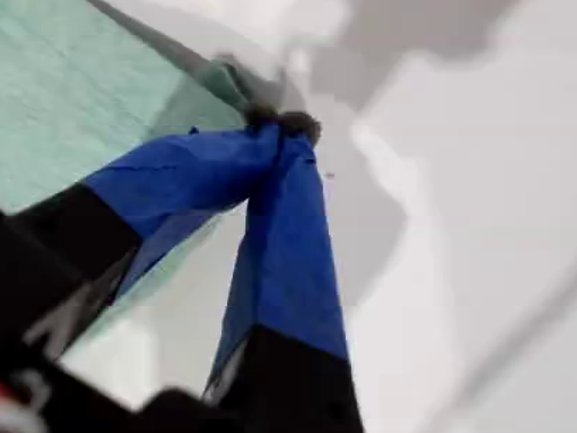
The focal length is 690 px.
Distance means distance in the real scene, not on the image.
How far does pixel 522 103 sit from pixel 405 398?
0.316 ft

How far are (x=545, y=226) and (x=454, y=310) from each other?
36 millimetres

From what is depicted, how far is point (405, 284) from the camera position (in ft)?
0.703

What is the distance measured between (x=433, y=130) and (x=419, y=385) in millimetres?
79

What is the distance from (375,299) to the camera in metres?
0.218

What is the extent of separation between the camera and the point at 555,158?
0.195 m

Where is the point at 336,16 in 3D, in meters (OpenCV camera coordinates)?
(0.014, -0.060, 0.203)

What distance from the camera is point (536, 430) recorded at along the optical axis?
0.693ft

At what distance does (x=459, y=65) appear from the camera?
0.196 metres

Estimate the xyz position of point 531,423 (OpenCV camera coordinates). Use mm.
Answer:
(71, 60, 211)

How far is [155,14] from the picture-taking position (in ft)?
0.719

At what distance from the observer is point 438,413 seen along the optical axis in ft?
0.718

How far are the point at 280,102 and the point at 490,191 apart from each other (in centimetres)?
6.8

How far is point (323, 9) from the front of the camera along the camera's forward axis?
0.203 m

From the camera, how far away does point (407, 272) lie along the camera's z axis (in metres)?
0.213

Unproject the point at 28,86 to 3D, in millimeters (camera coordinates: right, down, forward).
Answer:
(-87, -44, 227)

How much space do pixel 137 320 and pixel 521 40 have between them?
156 mm

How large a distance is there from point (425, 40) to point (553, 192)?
0.183ft
